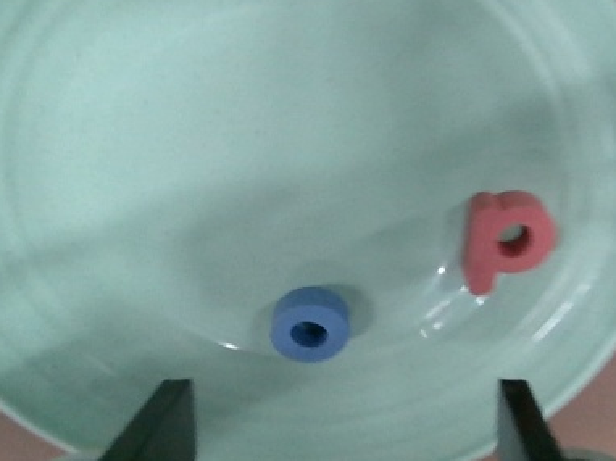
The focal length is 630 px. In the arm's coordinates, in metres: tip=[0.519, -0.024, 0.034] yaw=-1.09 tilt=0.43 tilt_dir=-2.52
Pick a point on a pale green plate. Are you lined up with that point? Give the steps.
Pale green plate: at (221, 66)
Going straight down, the gripper lands at: (344, 323)
Gap right in the picture ≈ -0.027 m
Gap up in the picture ≈ 0.080 m
Picture right, in the arm's axes = (cos(yaw), sin(yaw)) = (cos(-1.09), sin(-1.09)) = (0.462, -0.887)
Picture up, in the arm's axes = (-sin(yaw), cos(yaw)) = (0.887, 0.462)
Move = gap right × picture right + gap up × picture up = -0.027 × (0.462, -0.887) + 0.080 × (0.887, 0.462) = (0.058, 0.061) m
Target = tip + move = (0.519, -0.024) + (0.058, 0.061) = (0.577, 0.037) m
Distance to move = √(0.058² + 0.061²) = 0.084 m
Lined up (within 0.02 m)? 0.084 ≥ 0.02, so no
